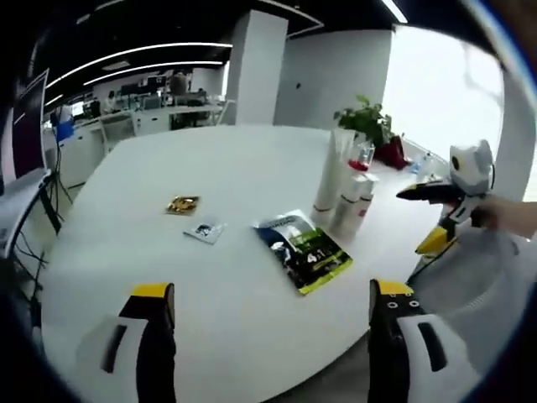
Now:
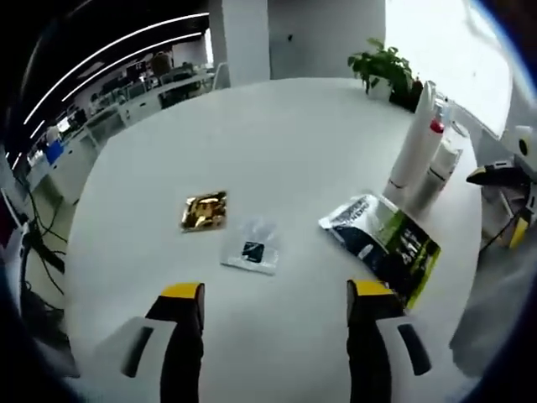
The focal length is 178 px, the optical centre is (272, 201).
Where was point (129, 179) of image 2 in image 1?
[136, 175]
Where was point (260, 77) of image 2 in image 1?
[263, 119]
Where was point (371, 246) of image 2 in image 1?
[281, 243]
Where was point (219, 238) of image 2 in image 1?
[187, 220]
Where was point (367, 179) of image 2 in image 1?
[302, 206]
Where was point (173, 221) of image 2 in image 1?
[159, 206]
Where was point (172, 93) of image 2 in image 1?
[182, 117]
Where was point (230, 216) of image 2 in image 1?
[198, 210]
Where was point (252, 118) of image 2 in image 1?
[236, 155]
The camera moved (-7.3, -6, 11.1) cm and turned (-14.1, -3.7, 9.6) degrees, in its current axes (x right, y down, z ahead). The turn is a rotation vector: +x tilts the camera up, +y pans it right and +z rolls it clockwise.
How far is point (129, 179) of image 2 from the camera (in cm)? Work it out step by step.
Match in image 1: (136, 175)
Lens distortion: too large to triangulate
Depth by eye ~ 30.5 cm
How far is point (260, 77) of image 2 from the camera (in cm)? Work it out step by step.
Match in image 1: (263, 119)
Lens distortion: too large to triangulate
Depth by eye ~ 235.0 cm
